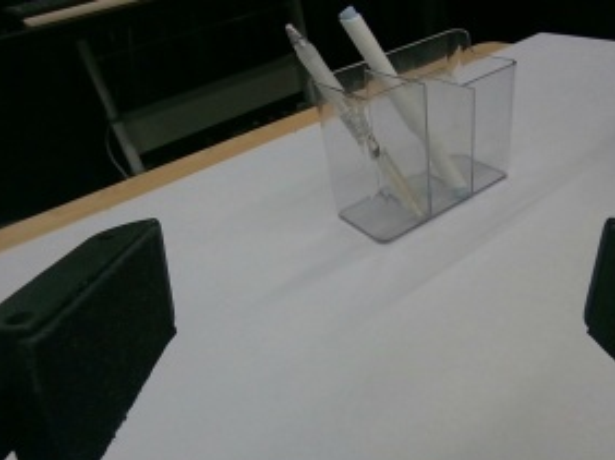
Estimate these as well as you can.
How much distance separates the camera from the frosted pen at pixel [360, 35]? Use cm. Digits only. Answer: 30.0
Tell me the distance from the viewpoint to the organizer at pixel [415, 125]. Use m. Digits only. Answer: 0.288
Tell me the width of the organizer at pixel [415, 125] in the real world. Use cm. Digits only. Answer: 13.3
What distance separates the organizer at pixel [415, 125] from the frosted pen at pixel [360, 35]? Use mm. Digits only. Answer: 70
